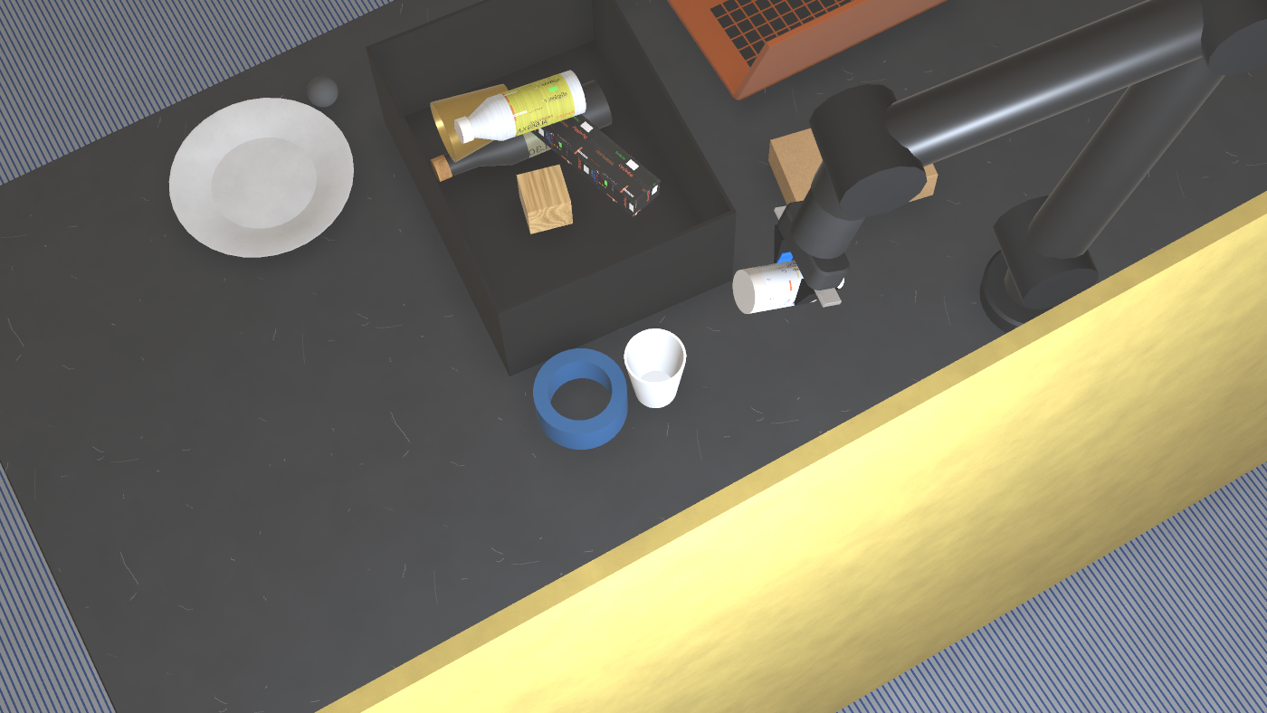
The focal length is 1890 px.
> Find the real distance, not the image one, between the box at (x=602, y=162) and the bottle at (x=524, y=109). Answer in centimetres.
12
> Report the depth value at the spot at pixel (x=1083, y=110). Answer in centimetres.
242
> depth of the bottle at (x=524, y=109)
Answer in centimetres.
225
> I'd like the distance from the camera to the box at (x=602, y=162). Answer in centimetres.
229
> Depth to the spot at pixel (x=889, y=369), please. Answer in centimetres.
227
> Find out if the spot at pixel (x=776, y=170) is farther than 300 centimetres from the camera
Write 1 for yes and 0 for no.
0
